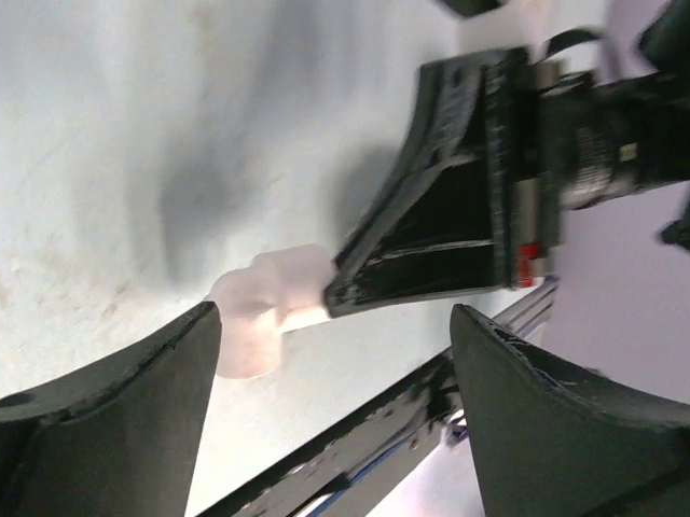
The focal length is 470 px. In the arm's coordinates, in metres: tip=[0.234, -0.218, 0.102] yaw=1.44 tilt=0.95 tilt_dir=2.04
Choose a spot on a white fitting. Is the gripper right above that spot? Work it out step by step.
White fitting: at (266, 295)
Where the gripper would land: (168, 241)
Offset right in the picture ~ 0.012 m
Offset up in the picture ~ -0.016 m
Picture right, in the arm's axes = (cos(yaw), sin(yaw)) = (cos(1.44), sin(1.44)) = (0.130, 0.991)
Picture up, in the arm's axes = (-sin(yaw), cos(yaw)) = (-0.991, 0.130)
Move = offset right * picture right + offset up * picture up = 0.012 * (0.130, 0.991) + (-0.016) * (-0.991, 0.130) = (0.017, 0.010) m
New position = tip + move = (0.234, -0.218) + (0.017, 0.010) = (0.251, -0.208) m
Length of the move = sqrt(0.017**2 + 0.010**2) = 0.01972 m
Lined up (within 0.02 m)? 0.01972 < 0.02, so yes
